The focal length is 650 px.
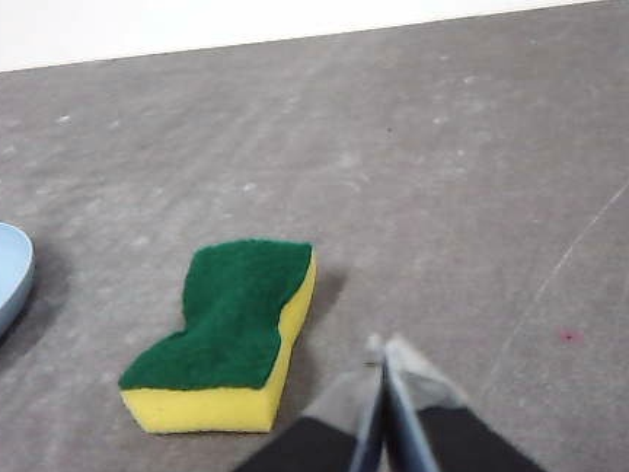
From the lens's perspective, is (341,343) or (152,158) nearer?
(341,343)

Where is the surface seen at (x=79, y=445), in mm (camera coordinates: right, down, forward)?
(-105, 95, 313)

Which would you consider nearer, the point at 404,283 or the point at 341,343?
the point at 341,343

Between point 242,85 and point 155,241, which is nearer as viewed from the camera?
point 155,241

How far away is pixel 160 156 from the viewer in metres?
0.58

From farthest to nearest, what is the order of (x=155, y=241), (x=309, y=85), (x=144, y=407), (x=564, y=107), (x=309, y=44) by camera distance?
(x=309, y=44), (x=309, y=85), (x=564, y=107), (x=155, y=241), (x=144, y=407)

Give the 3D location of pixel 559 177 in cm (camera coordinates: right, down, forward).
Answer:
(15.8, -3.8, 40.9)

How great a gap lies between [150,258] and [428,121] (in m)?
0.24

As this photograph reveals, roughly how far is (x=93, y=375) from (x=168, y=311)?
2.08 inches

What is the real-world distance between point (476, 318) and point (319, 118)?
1.014 feet

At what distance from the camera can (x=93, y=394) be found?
13.40 inches

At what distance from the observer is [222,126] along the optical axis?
61.7 centimetres

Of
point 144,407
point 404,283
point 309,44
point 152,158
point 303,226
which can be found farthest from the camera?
point 309,44

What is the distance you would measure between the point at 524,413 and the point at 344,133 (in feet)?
1.06

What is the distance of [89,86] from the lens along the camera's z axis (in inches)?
32.11

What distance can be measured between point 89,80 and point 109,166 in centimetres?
30.4

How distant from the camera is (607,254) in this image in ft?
1.09

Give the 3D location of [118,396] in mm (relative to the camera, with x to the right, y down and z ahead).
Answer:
(-94, 78, 334)

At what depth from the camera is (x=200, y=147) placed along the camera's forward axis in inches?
22.94

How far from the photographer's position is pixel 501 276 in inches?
13.38

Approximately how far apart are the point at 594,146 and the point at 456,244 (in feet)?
0.46

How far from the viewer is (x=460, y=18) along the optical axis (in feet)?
2.45

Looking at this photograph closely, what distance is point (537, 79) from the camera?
54.9 cm
